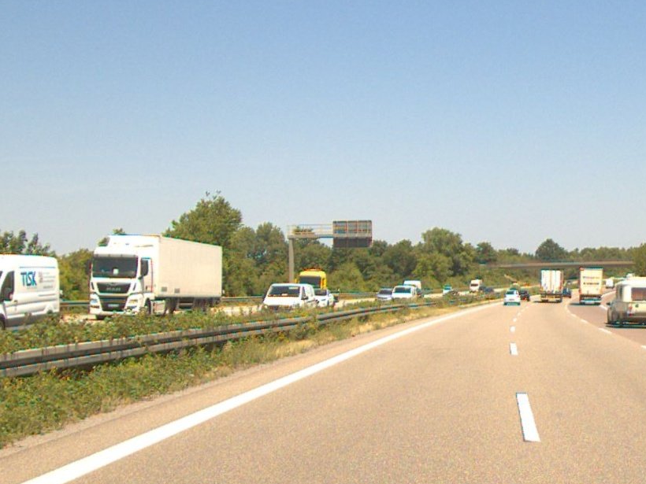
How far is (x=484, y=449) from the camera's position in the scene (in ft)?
39.4

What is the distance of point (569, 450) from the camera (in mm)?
12232

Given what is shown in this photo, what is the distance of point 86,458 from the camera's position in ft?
38.5

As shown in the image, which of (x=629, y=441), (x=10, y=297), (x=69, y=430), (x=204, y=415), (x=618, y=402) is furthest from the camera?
(x=10, y=297)

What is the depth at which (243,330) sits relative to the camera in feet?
99.2

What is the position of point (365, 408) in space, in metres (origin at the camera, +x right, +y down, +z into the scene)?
(0.55, 2.05, 16.47)

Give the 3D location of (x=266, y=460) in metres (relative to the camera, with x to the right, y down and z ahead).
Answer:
(-0.49, 1.85, 11.39)

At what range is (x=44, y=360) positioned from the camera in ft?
57.2

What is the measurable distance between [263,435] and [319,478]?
321cm

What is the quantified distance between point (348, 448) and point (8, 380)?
195 inches

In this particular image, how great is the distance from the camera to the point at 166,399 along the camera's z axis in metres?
18.6

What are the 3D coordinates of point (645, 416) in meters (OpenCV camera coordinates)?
(3.93, 2.05, 15.22)

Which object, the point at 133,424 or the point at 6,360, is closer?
the point at 133,424

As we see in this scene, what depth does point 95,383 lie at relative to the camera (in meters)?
17.8

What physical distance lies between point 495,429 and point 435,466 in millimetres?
3055

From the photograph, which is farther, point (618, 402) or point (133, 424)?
point (618, 402)

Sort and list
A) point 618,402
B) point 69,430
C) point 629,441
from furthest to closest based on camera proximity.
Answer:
1. point 618,402
2. point 69,430
3. point 629,441

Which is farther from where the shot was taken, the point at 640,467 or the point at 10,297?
the point at 10,297

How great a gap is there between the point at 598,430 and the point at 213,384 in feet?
30.3

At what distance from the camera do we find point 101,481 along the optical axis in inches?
411

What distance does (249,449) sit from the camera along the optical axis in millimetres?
12223

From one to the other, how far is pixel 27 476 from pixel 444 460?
3512 mm

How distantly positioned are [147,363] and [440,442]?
9479 millimetres
